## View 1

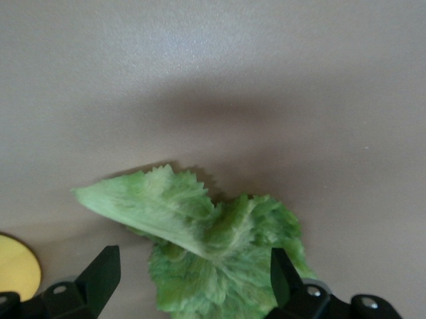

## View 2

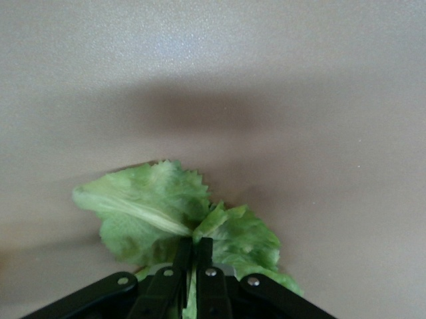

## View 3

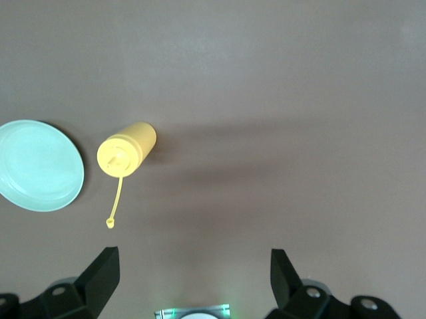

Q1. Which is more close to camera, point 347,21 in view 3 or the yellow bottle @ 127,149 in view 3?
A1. yellow bottle @ 127,149 in view 3

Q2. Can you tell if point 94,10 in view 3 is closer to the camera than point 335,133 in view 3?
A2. yes

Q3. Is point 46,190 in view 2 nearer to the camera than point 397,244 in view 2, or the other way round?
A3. point 46,190 in view 2

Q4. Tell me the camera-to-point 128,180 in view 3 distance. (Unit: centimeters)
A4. 57

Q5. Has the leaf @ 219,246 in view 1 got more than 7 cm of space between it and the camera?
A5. yes

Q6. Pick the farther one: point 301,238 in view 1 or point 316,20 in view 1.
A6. point 301,238 in view 1

